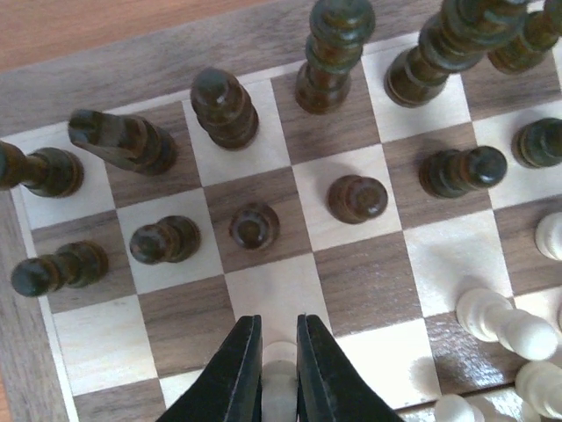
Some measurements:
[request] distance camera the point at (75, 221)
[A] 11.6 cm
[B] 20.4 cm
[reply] A
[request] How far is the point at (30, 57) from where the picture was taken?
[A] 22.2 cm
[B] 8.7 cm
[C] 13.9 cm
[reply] C
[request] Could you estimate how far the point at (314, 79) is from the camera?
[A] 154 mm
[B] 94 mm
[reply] B
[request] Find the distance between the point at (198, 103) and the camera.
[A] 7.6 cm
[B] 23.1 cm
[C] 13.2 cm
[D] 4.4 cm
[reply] A
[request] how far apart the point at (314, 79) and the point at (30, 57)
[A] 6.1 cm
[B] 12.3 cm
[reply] B
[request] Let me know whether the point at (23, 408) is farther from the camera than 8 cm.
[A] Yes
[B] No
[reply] A
